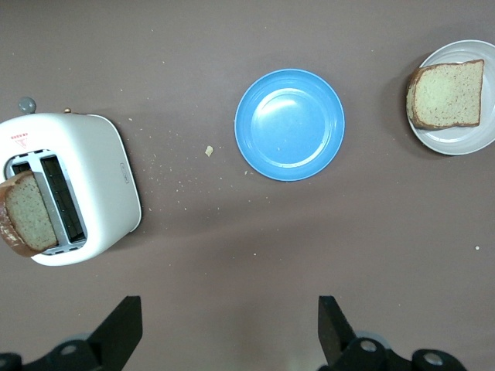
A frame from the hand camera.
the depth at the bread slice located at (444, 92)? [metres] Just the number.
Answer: 0.519
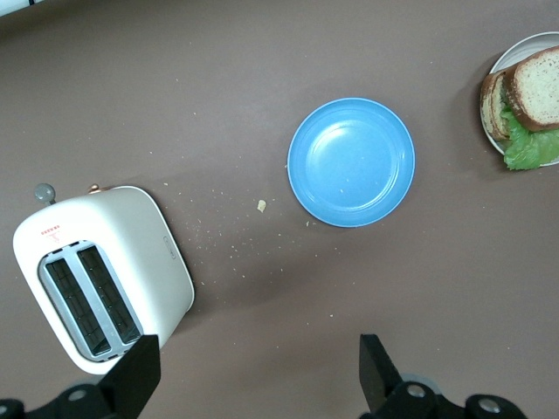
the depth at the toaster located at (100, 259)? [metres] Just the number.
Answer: 0.431
